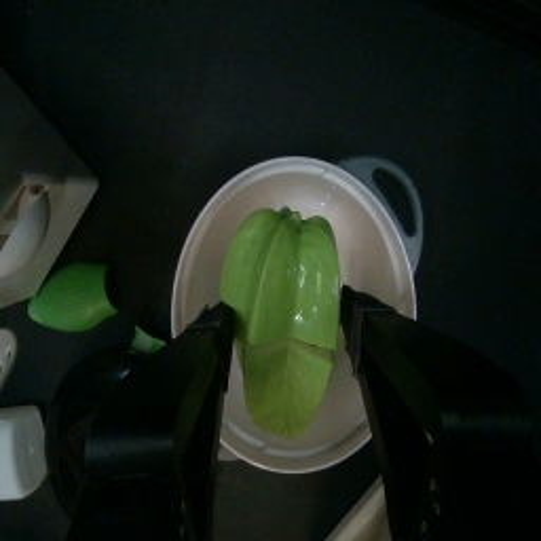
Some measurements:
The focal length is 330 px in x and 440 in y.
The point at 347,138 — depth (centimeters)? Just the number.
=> 20.7
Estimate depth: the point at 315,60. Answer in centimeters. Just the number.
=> 20.4
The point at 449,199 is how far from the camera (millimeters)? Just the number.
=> 209
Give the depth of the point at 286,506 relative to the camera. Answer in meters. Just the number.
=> 0.232
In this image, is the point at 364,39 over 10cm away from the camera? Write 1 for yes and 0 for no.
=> 1
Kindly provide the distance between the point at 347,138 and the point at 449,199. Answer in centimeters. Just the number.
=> 7.1
